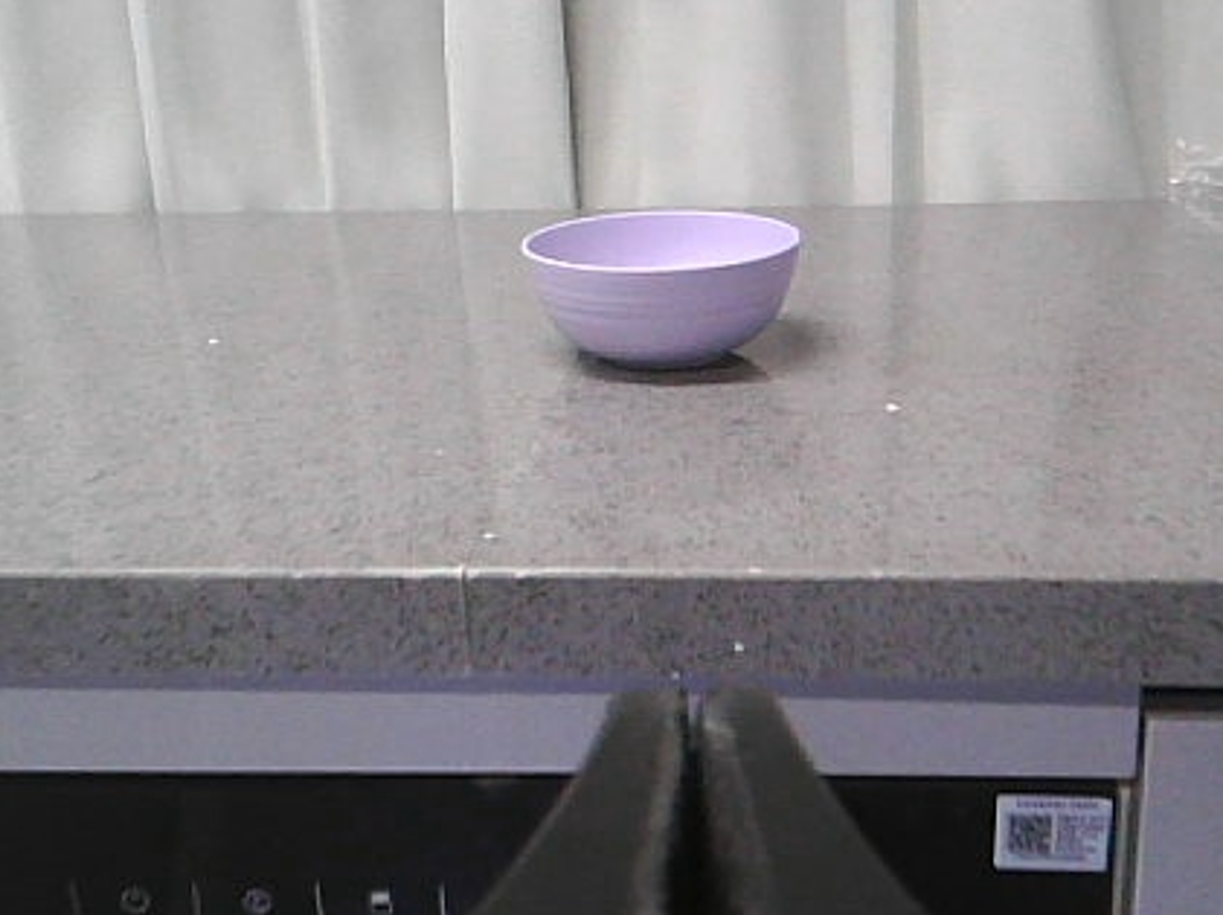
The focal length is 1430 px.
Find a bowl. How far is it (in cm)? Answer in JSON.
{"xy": [655, 291], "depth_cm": 62.3}
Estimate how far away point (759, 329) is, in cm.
66.9
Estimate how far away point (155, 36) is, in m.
1.057
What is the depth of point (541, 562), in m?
0.469
